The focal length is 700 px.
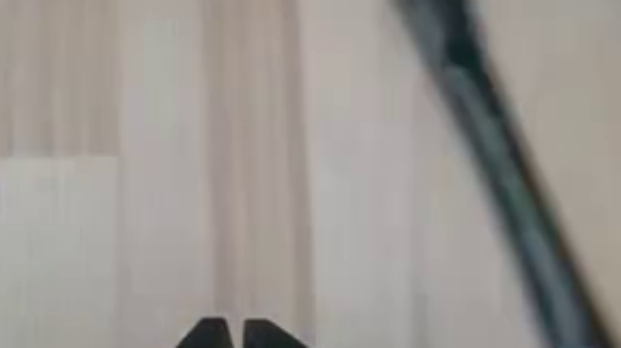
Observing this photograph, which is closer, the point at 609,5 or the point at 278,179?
the point at 278,179

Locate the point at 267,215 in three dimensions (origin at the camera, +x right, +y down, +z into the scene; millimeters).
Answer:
(-11, 10, 170)

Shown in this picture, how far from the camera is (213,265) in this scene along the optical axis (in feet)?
0.542

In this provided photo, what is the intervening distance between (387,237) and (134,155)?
6.5cm

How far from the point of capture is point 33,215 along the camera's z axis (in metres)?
0.159

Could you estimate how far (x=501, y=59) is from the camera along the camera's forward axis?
0.191 meters

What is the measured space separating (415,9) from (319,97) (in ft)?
0.113

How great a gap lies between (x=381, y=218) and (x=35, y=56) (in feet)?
0.308

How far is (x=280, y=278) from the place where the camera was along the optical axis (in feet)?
0.551

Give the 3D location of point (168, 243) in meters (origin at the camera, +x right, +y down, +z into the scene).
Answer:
(-0.034, 0.017, 0.164)

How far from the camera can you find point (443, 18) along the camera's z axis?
190 millimetres

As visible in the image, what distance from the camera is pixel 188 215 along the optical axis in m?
0.166

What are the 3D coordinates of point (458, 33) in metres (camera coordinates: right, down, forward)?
(0.036, -0.035, 0.190)

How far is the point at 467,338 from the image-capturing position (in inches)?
6.87

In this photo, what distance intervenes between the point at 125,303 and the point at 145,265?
10mm

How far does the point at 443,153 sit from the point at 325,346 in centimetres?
5.6

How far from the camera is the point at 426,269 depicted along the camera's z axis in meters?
0.176

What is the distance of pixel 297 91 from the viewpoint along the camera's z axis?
17.8 cm

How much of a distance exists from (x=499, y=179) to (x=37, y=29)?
12.0 cm

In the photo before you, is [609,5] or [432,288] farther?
[609,5]
